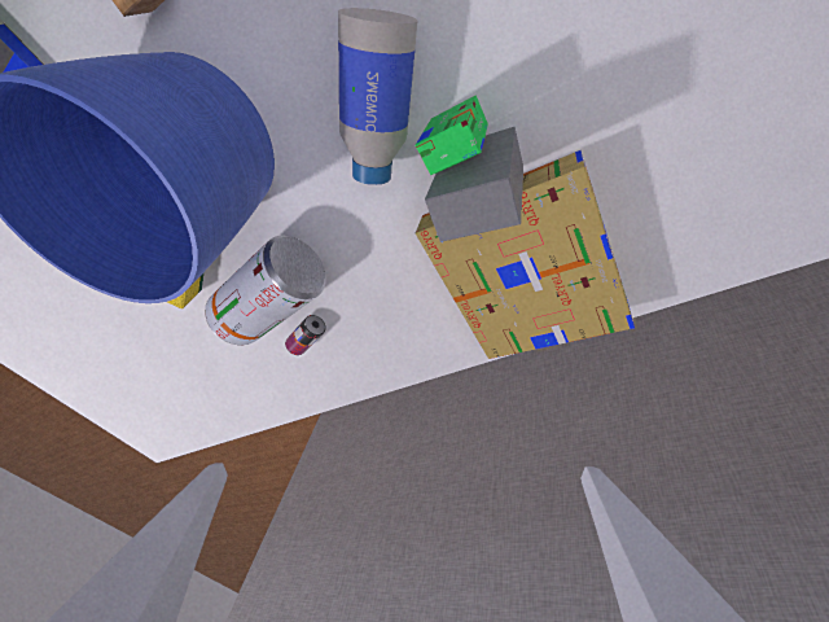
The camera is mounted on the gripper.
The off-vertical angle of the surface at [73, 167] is 4°.
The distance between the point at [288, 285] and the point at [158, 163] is 15 cm.
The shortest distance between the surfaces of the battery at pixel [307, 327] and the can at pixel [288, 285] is 2 cm.
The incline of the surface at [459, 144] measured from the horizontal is 0°.
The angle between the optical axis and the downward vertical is 42°.
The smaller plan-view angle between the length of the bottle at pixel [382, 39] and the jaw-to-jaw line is 84°.
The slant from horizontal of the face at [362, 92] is 5°.
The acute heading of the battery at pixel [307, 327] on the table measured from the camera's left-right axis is 52°.
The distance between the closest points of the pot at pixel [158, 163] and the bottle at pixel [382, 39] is 7 cm.
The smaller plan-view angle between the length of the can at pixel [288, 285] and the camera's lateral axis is 42°.
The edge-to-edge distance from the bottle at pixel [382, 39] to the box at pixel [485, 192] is 3 cm.
